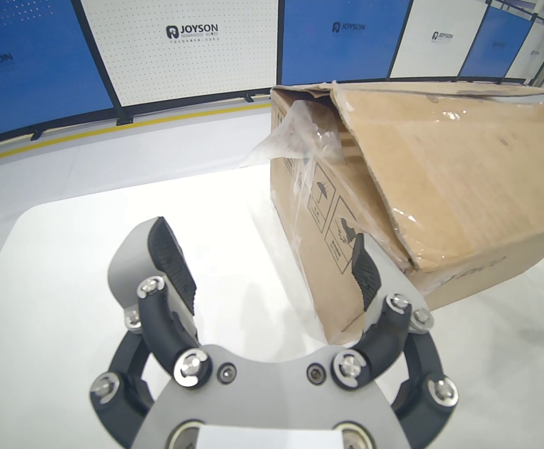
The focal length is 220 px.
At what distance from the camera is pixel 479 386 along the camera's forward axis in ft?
0.621

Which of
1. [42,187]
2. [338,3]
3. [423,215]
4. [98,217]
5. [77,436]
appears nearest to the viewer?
[423,215]

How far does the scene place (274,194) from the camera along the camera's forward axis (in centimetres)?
31.3

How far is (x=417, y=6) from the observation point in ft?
6.486

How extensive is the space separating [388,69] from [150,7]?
2492 mm

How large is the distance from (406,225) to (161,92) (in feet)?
7.455

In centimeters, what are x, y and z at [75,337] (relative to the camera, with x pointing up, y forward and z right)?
(-12.1, 21.5, -21.0)

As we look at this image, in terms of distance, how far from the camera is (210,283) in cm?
25.9

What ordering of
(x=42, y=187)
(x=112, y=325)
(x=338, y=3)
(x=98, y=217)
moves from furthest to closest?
(x=338, y=3)
(x=42, y=187)
(x=98, y=217)
(x=112, y=325)

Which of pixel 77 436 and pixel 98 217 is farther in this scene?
pixel 98 217

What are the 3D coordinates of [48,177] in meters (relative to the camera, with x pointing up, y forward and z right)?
(0.308, 1.308, -1.456)

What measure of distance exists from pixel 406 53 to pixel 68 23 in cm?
320.0

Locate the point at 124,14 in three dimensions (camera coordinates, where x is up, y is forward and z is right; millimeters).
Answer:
(1467, 1352, -1034)

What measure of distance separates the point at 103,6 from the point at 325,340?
225.5 cm

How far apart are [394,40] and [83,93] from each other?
3.055 m

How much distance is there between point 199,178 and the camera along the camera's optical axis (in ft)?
1.244

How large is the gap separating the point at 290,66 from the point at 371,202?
245.0 cm

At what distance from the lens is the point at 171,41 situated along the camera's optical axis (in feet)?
5.136

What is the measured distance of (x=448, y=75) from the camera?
2744 millimetres

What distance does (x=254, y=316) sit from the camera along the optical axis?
0.774 feet

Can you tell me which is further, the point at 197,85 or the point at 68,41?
the point at 197,85

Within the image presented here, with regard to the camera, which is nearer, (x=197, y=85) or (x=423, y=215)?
(x=423, y=215)

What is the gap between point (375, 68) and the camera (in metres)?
2.351
